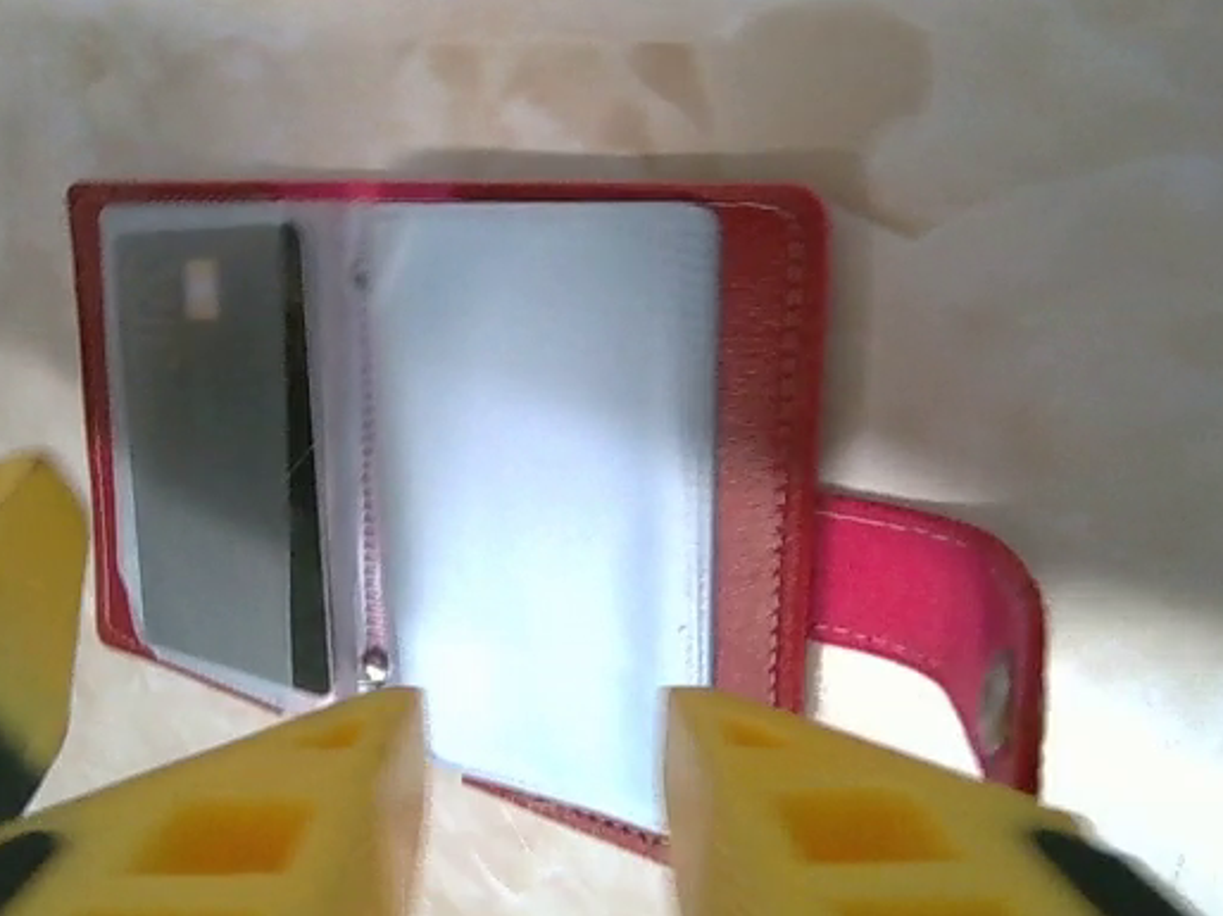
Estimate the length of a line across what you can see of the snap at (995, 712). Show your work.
True size ≈ 1.3 cm
Edges: (995, 660), (995, 753)
Apparent size = 753 - 660 = 93 px
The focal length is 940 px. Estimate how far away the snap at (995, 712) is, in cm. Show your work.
Distance = focal length × true size / apparent size = 940 × 1.3 / 93 = 13.1 cm
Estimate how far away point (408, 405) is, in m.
0.157
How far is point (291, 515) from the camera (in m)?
0.170
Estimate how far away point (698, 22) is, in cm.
12.6
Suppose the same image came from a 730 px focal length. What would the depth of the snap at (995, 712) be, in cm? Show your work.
Distance = focal length × true size / apparent size = 730 × 1.3 / 93 = 10.2 cm
